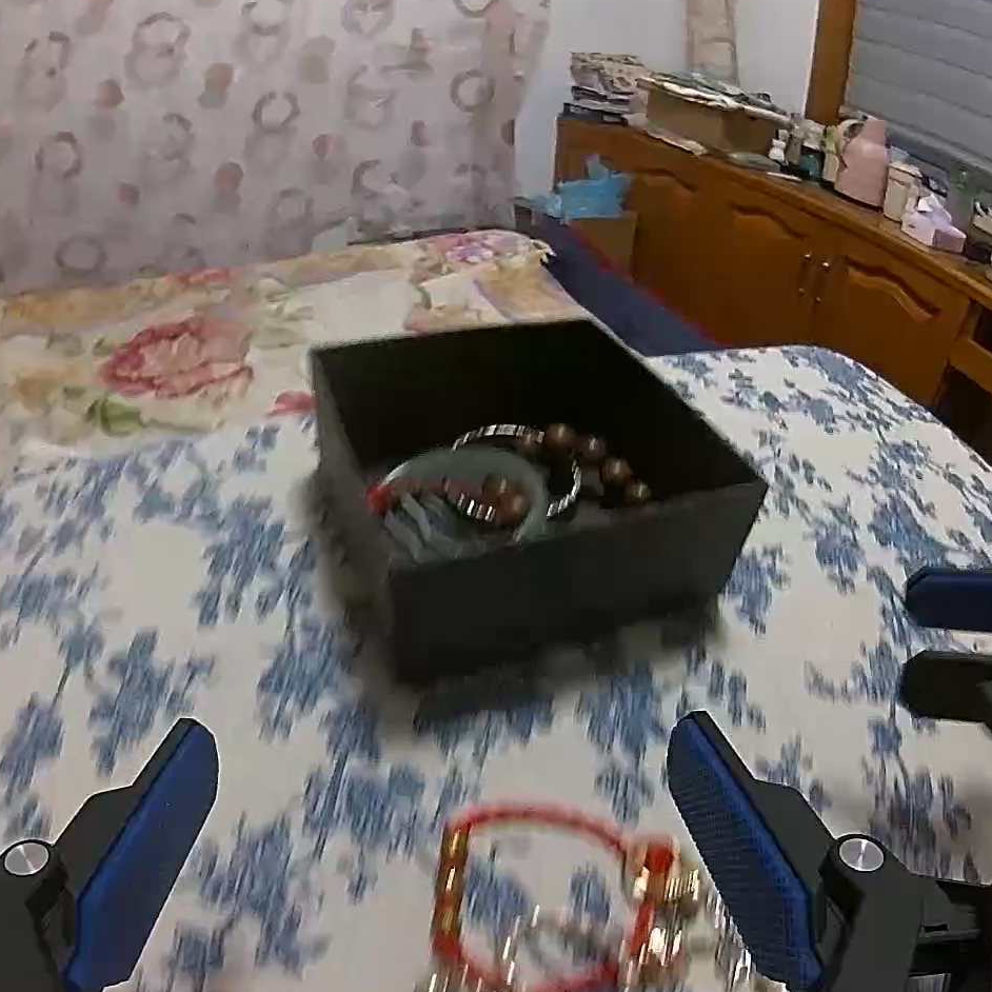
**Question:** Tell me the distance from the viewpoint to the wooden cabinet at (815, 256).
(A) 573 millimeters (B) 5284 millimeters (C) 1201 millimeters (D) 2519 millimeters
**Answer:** C

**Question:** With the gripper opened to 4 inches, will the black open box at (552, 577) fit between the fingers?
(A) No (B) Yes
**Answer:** A

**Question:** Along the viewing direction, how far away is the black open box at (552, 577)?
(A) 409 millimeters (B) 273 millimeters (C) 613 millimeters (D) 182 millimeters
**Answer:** D

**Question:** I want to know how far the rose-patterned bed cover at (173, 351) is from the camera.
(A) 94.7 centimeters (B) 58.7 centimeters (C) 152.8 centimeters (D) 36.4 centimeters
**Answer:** A

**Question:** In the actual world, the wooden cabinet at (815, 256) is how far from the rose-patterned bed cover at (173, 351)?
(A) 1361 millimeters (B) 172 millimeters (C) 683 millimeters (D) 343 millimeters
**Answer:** A

